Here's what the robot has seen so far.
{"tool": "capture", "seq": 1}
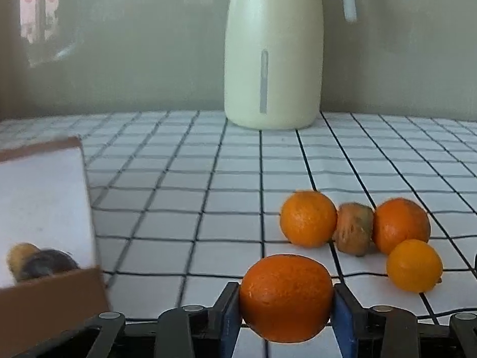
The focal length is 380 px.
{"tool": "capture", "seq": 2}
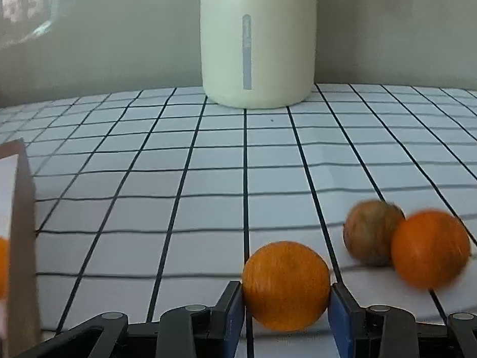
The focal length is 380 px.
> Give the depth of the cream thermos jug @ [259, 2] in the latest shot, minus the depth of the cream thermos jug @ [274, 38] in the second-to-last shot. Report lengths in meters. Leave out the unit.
-0.087
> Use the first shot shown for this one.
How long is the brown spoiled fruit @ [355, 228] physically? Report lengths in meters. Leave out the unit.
0.034
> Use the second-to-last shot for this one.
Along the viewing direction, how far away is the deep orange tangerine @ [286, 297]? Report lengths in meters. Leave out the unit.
0.128
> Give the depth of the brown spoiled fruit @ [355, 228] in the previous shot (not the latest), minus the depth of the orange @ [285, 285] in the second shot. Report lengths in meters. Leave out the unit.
0.105
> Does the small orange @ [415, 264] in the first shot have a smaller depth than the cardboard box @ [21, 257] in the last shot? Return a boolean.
false
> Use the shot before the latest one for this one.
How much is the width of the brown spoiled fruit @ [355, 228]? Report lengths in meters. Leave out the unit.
0.024
